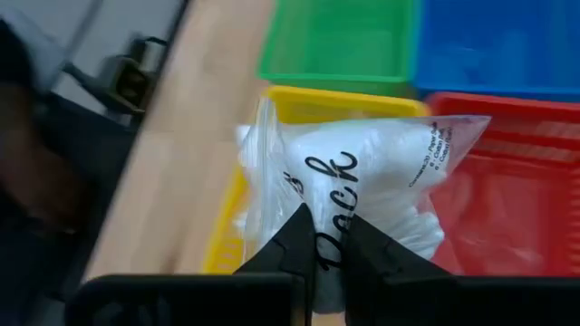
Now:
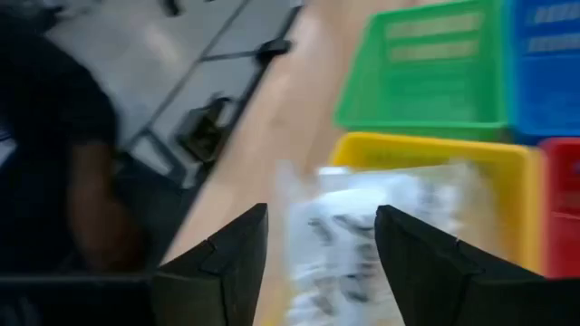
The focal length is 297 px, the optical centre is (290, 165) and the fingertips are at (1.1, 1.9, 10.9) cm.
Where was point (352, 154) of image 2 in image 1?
[276, 106]
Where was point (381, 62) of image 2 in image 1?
[305, 3]
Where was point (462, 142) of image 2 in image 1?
[369, 97]
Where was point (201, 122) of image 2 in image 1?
[124, 69]
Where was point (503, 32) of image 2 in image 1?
out of view
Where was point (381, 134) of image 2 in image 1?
[300, 88]
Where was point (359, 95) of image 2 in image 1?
[282, 43]
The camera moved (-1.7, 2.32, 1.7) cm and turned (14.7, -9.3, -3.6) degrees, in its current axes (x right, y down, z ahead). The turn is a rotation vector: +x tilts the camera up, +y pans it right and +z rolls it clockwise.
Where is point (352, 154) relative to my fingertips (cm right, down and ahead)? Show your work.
Same point in image 1: (276, 106)
Lens distortion: small
With the camera's turn undone = (276, 106) rotated by (-14.7, 9.3, 3.6) degrees = (326, 184)
Disparity in y = 184 - 154 = 30 px
Pixels from centre = 184 - 165 = 19 px
Depth = (focal length * move down - pixels from centre * move ahead) / disparity = (297 * 2.32 - 19 * 1.7) / 30 = (689.04 - 32.3) / 30 = 656.74 / 30 = 21.9 cm
Right of the camera = (x - centre x) * depth / focal length = (352 - 290) * 21.9 / 297 = 4.6 cm
Down from the camera = (y - centre y) * depth / focal length = (154 - 165) * 21.9 / 297 = -0.8 cm
From the fingertips = (right, down, depth) - fingertips = (4.6, -0.8, 21.9) - (1.1, 1.9, 10.9) = (3.5, -2.7, 11.0) cm
If I closed now, would that point be between the fingertips? no
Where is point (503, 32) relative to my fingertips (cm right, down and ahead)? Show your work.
Same point in image 1: out of view, so can't triangulate
Depth by eye ≈ 21.4 cm
Right of the camera ≈ 15.5 cm
Down from the camera ≈ -9.8 cm
From the fingertips = (right, down, depth) - fingertips = (15.5, -9.8, 21.4) - (1.1, 1.9, 10.9) = (14.4, -11.7, 10.5) cm
If I closed now, would that point be between the fingertips? no
